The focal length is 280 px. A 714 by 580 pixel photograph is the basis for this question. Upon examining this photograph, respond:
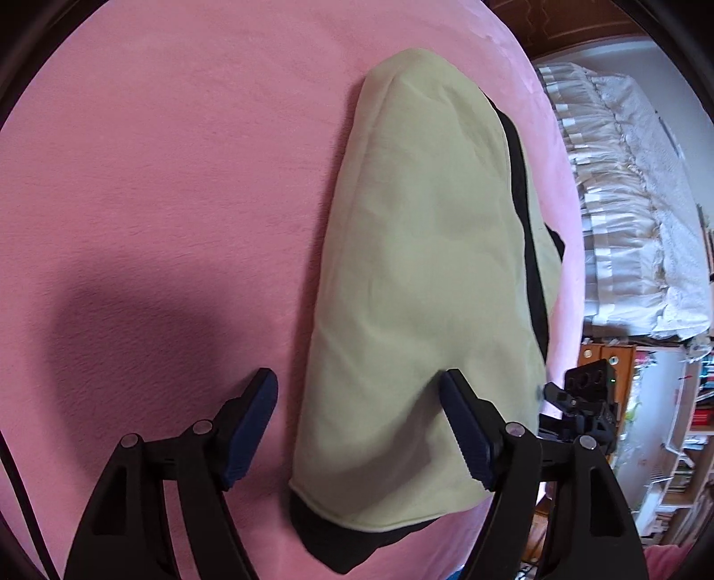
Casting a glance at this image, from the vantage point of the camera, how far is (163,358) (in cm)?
7.6

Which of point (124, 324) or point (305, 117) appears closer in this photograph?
point (124, 324)

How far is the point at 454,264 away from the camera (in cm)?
11.6

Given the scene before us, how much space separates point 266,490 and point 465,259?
138mm

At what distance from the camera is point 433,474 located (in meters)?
0.112

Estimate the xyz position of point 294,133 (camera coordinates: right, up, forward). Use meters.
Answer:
(-0.027, 0.075, 0.104)

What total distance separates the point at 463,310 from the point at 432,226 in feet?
0.131

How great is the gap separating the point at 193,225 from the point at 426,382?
110 millimetres

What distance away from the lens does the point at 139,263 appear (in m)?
0.072

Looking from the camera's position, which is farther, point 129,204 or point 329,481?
point 329,481

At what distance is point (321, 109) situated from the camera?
0.111 m

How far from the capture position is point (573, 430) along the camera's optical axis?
211mm

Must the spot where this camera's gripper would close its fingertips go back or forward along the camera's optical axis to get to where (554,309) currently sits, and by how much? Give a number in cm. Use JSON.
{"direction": "forward", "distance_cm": 16.2}

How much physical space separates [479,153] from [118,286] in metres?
0.184

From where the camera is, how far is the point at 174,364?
0.256 ft

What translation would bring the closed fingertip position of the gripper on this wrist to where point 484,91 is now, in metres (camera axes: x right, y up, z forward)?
(0.150, 0.279, 0.094)

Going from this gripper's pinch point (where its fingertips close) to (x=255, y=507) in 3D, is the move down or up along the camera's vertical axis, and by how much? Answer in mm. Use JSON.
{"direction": "down", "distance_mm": 56}

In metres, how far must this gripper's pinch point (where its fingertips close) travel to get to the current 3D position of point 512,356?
0.096

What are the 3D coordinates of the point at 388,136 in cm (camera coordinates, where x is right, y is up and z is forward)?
(1.4, 6.9, 10.1)

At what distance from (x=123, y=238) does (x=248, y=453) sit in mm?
83

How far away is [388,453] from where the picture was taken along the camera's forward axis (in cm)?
10.1

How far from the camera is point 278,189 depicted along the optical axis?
0.101m

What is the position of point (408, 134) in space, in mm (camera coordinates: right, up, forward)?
(23, 73, 103)

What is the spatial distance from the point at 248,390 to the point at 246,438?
1.7cm

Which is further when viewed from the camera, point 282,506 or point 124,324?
point 282,506
